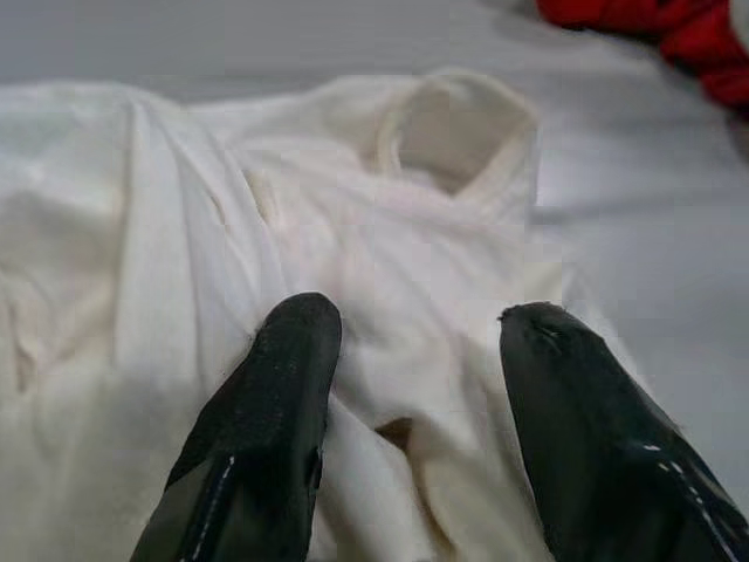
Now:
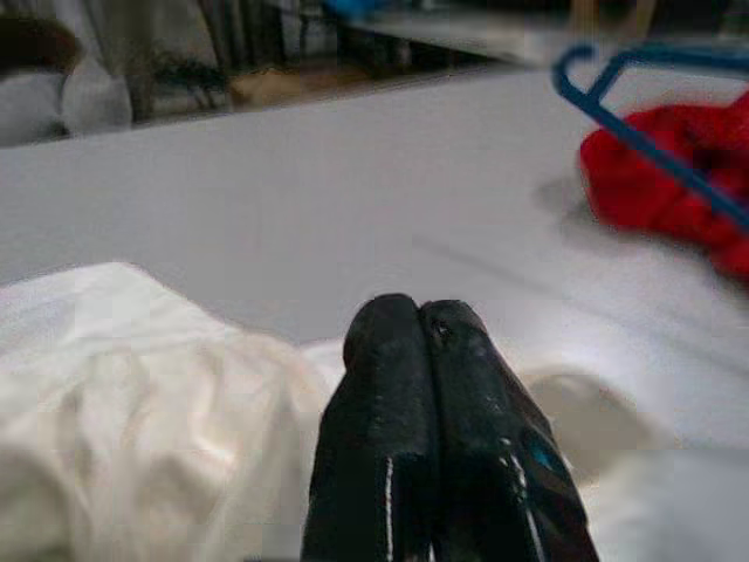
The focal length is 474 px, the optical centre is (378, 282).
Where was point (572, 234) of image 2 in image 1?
[511, 29]
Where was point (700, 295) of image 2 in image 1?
[648, 85]
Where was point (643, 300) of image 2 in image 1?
[589, 94]
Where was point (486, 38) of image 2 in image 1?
out of view
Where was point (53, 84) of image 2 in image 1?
out of view
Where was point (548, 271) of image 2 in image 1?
[485, 70]
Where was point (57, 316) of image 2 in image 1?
out of view
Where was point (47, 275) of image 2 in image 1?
out of view
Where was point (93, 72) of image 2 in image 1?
out of view
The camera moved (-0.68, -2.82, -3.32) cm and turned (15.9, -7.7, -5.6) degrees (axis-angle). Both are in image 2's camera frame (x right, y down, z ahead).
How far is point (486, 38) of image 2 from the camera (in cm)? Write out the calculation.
Same point in image 1: out of view, so can't triangulate
Estimated depth ≈ 94.7 cm
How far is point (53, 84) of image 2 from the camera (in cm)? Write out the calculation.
Same point in image 1: out of view, so can't triangulate
Estimated depth ≈ 111.6 cm
